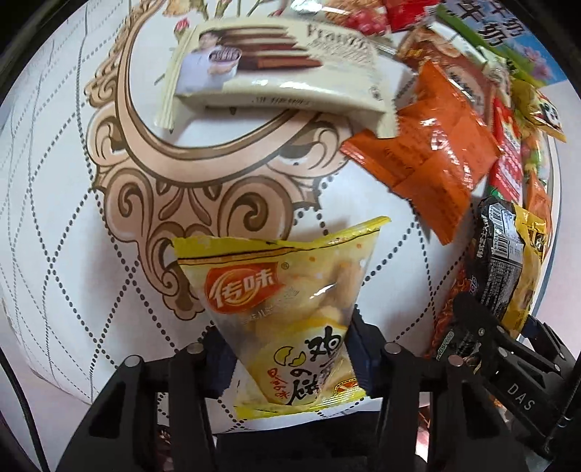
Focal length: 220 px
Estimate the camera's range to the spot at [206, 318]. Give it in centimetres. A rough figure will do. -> 12
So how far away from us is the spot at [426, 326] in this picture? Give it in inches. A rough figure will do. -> 6
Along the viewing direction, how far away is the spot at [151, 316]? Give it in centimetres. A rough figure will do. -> 11
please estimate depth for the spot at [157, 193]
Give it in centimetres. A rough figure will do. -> 11
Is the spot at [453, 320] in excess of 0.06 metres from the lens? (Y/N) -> Y
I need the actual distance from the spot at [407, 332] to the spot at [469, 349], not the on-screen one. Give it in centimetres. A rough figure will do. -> 6
